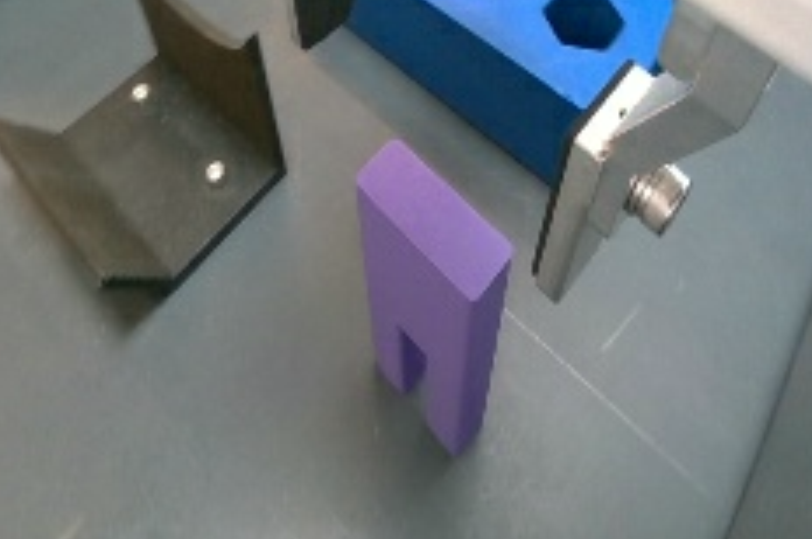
Please, the length of the lavender block @ (435, 274)? Give it in m. Tell me briefly.

Estimated 0.100 m.

